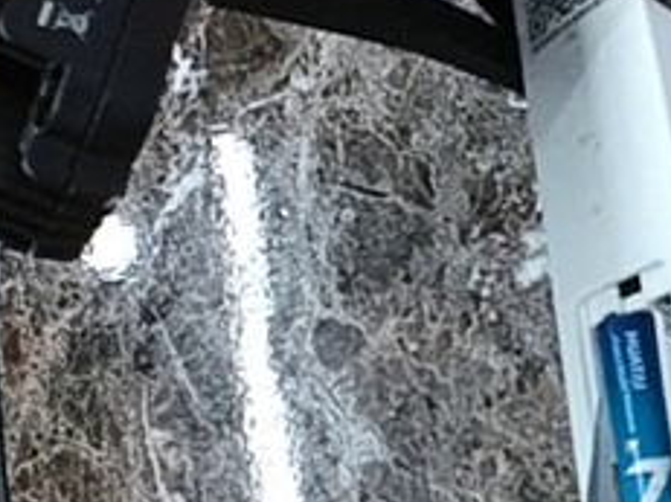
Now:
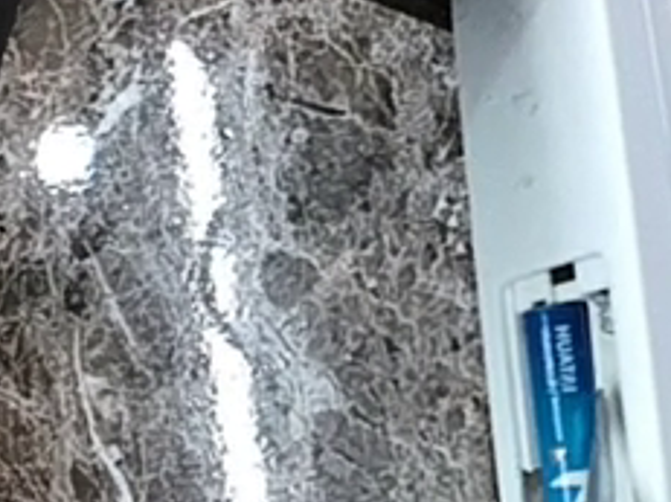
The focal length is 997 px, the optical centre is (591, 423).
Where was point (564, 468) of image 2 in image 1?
moved
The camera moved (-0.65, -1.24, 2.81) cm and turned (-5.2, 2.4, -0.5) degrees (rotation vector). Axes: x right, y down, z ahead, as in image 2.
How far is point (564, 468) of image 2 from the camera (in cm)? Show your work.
Match in image 1: it moved, so can't triangulate
Depth by eye ≈ 15.3 cm
